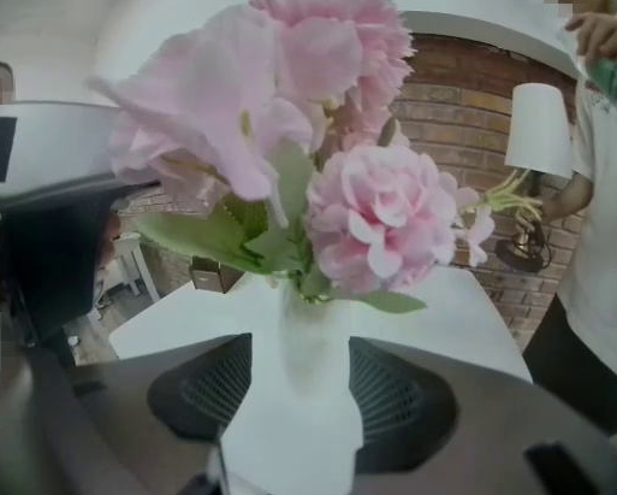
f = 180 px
Question: From where the camera sits, does the point at (168, 271) lie nearer than the point at (445, 160)?
Answer: nope

Question: Is the point at (266, 317) more than 190 millimetres from where the picture was taken?
Answer: yep

Question: Report the depth value at the point at (456, 296).
Answer: Approximately 363 millimetres.

Question: Straight-line distance, the point at (183, 335) to the point at (445, 160)?
Answer: Straight line: 756 millimetres.

Question: Which has the larger distance to the camera, the point at (156, 270) or the point at (183, 335)?
Answer: The point at (156, 270) is deeper.

Question: Could you tell me how far apart the point at (168, 271) and the point at (455, 289) really are?
Answer: Roughly 1609 millimetres.

Question: Between the point at (156, 270) and the point at (266, 317), how far is it?
Answer: It's about 1479 millimetres.

